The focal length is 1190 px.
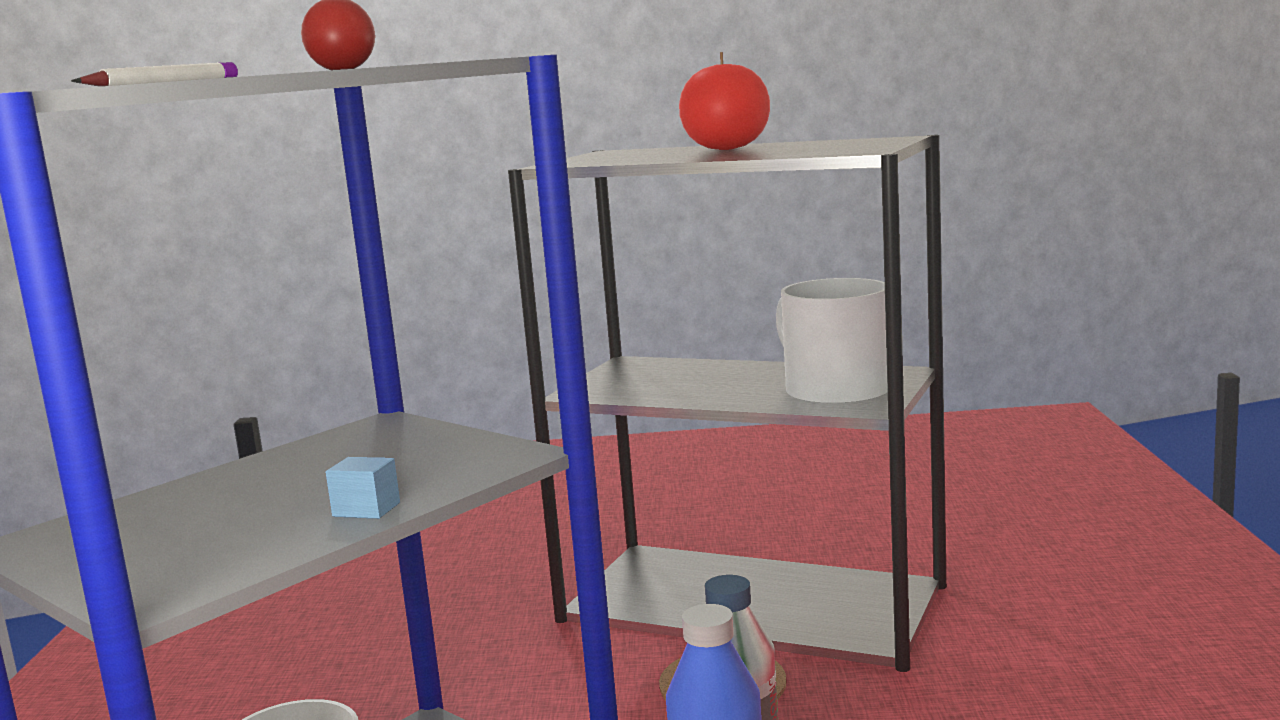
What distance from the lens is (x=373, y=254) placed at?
854 mm

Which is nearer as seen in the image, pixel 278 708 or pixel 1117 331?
pixel 278 708

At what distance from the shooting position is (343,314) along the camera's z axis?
3.403 meters

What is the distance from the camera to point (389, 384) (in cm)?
87.8

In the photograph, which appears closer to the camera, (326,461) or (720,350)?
(326,461)

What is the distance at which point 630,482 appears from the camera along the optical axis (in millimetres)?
1213

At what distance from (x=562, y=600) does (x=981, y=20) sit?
314.9 cm

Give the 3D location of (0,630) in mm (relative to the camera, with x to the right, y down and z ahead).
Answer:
(-1186, 502, 2203)

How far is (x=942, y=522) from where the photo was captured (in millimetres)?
1083

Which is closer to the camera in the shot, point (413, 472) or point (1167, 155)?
point (413, 472)

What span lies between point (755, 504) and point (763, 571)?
199 mm

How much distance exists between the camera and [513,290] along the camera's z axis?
351.9 cm

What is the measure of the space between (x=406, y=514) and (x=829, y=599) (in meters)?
0.521

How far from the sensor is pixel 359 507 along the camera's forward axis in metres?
0.672

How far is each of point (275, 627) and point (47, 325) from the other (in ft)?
2.274

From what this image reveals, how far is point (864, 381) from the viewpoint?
970 mm

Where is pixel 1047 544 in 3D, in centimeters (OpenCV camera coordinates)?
(40.4, 18.3, 117.7)

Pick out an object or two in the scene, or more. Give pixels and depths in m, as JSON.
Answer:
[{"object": "ball", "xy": [338, 34], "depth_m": 0.687}, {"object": "mug", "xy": [834, 339], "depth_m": 0.959}]
